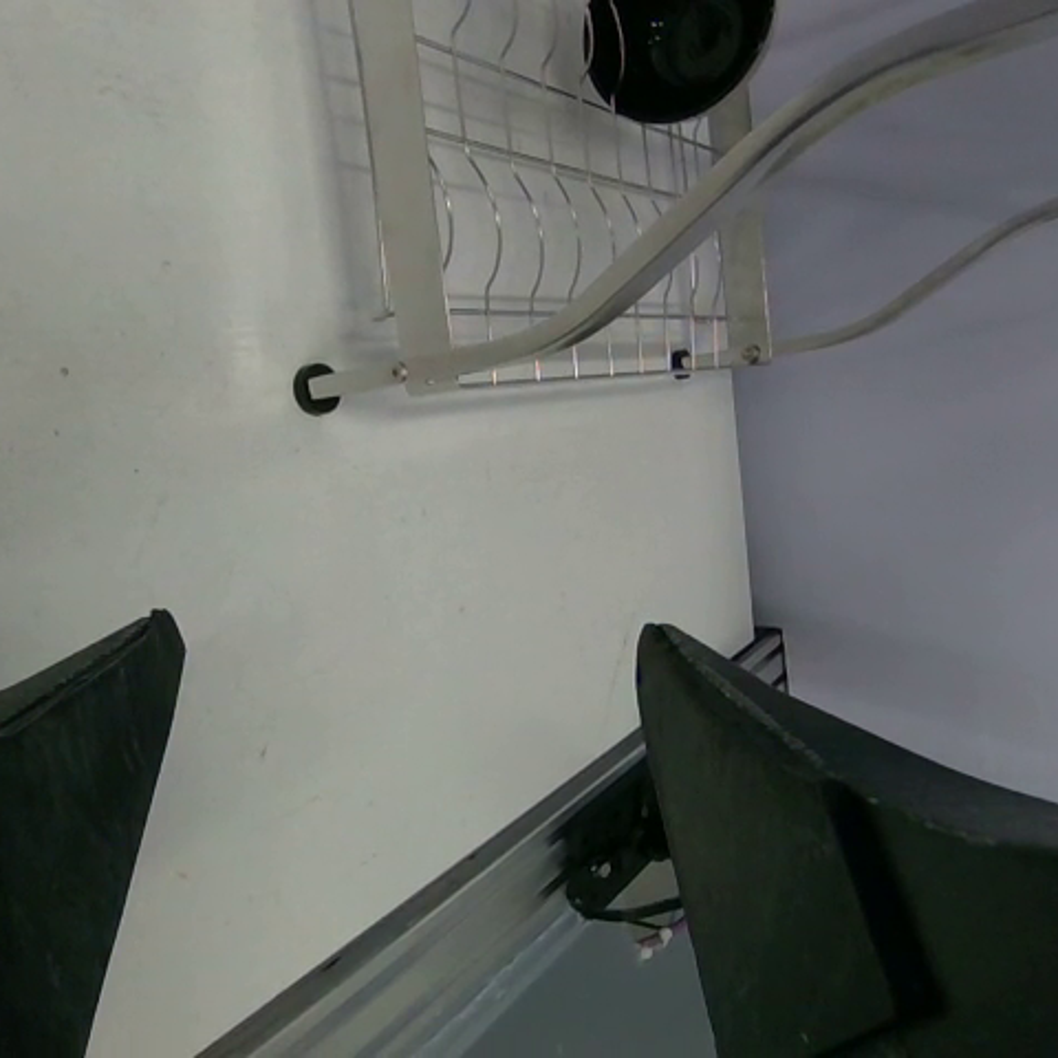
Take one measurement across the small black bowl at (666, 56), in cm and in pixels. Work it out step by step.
Physical size ≈ 9.8 cm
Edges: (591, 61), (754, 61)
Size in pixels = 754 − 591 = 163 px
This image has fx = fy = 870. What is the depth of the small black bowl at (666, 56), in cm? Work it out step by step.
Depth = focal length × physical size / size in pixels = 870 × 9.8 / 163 = 52.3 cm
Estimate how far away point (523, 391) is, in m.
0.529
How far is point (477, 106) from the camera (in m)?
0.489
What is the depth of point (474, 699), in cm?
49.2
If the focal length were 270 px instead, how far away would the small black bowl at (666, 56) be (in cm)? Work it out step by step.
Depth = focal length × physical size / size in pixels = 270 × 9.8 / 163 = 16.2 cm
